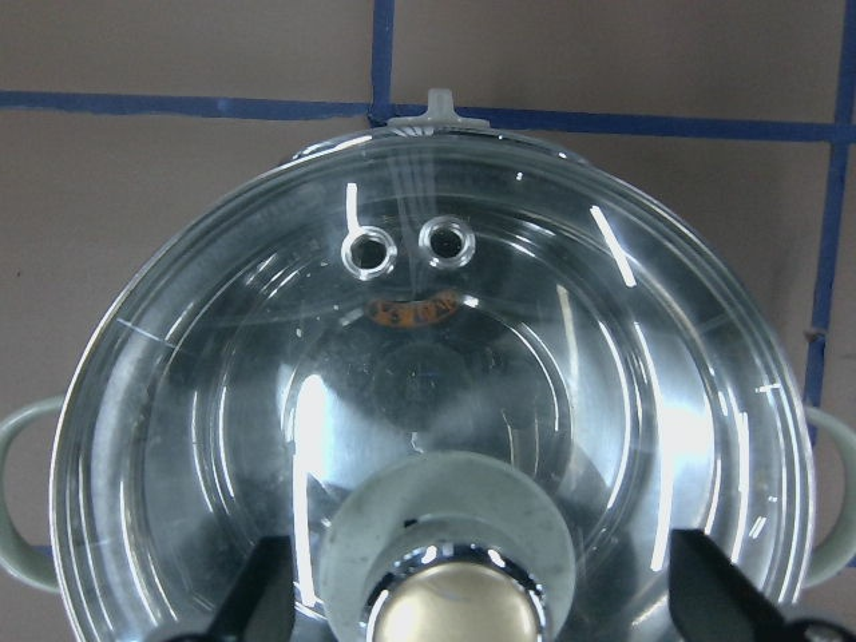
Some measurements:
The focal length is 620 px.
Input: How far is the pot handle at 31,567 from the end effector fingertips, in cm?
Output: ~15.6 centimeters
